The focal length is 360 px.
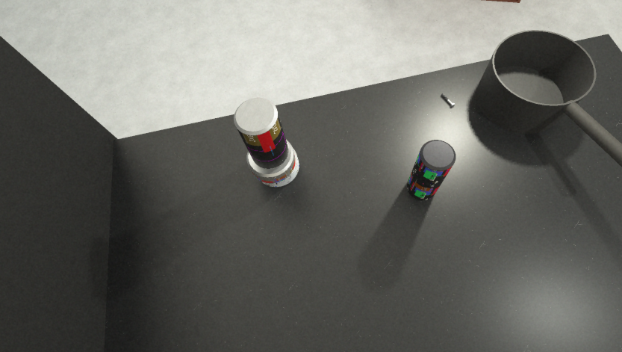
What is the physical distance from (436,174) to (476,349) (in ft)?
0.897

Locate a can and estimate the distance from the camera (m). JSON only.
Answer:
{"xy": [262, 132], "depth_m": 0.517}

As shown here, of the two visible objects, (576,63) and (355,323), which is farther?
(576,63)

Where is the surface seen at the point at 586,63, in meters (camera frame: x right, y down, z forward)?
(0.492, -0.200, 0.642)

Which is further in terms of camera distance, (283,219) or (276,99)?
(276,99)

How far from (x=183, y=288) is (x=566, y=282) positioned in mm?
633

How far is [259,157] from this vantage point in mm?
583

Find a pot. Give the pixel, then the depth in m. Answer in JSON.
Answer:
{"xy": [544, 81], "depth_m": 0.728}

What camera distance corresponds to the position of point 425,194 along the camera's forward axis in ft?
2.039

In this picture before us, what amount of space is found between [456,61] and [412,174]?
1197mm

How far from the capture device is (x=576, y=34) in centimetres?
158.9

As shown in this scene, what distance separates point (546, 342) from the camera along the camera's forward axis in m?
0.544

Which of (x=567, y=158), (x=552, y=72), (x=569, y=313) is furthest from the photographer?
(x=552, y=72)

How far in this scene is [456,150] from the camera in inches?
27.02

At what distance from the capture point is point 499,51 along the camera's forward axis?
27.24 inches

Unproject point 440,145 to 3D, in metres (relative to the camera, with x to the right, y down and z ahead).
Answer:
(0.197, -0.047, 0.545)

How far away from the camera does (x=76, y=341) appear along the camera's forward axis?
0.536 metres

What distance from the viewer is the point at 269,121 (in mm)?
520

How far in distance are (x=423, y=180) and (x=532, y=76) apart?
0.380m
